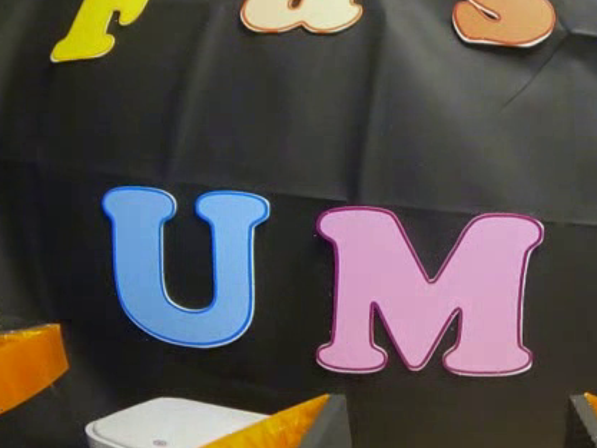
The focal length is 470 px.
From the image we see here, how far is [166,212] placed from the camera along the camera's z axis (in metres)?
0.837

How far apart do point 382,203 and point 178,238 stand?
38.9 cm

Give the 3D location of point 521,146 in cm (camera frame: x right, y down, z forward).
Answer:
(39.7, -16.1, 73.9)

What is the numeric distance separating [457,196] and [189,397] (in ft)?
2.239

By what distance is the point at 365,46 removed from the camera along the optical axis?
32.09 inches

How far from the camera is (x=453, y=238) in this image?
743 mm

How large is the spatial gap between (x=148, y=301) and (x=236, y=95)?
47.1cm

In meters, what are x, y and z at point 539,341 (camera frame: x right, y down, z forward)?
(0.413, 0.247, 0.703)

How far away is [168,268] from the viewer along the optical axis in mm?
845

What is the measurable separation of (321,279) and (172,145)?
1.340 feet

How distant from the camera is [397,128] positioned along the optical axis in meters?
0.786

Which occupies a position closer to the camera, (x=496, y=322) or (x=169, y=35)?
(x=496, y=322)

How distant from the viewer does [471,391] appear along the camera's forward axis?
728 mm

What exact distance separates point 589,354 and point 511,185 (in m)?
0.394

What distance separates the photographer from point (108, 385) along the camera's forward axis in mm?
833

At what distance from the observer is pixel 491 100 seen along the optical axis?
767 mm

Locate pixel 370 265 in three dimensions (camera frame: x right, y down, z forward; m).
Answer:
(0.119, 0.080, 0.763)

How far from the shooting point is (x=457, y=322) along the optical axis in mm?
736

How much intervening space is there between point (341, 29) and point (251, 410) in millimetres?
854
